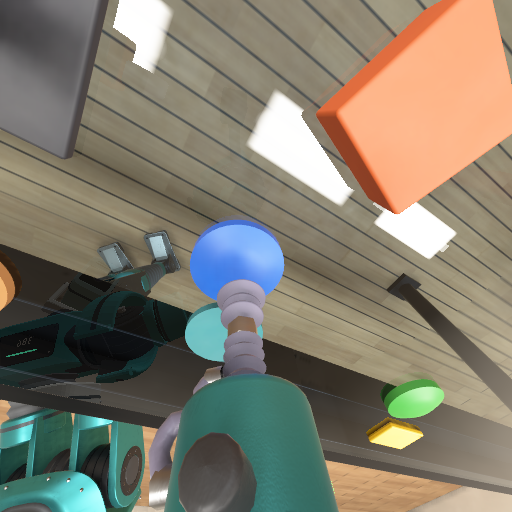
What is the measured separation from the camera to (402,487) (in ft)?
9.201

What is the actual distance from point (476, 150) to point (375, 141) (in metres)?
0.048

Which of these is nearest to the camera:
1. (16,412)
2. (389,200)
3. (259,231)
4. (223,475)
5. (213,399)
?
(223,475)

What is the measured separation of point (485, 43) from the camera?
3.44 inches

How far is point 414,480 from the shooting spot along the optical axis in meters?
2.718

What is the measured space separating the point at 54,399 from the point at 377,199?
1.046 ft

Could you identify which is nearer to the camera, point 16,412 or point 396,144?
point 396,144

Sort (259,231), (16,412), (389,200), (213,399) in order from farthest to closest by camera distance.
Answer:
(16,412) > (259,231) > (389,200) > (213,399)

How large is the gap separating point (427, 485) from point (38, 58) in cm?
446.4

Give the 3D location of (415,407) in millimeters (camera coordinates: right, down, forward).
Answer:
(165, 157, 247)

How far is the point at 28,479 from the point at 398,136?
75.2cm

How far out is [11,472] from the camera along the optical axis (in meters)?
0.515

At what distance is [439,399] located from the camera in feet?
0.821

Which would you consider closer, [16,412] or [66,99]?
[66,99]

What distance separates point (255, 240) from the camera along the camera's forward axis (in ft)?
0.463

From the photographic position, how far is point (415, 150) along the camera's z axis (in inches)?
4.11

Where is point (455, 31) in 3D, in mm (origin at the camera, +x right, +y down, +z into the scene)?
(71, -80, 85)

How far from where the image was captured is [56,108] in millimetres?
105

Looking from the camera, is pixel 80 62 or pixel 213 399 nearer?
pixel 213 399

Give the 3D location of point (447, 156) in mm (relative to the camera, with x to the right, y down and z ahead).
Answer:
(85, -44, 107)

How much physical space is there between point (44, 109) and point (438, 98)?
0.165 m

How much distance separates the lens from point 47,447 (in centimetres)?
52.0
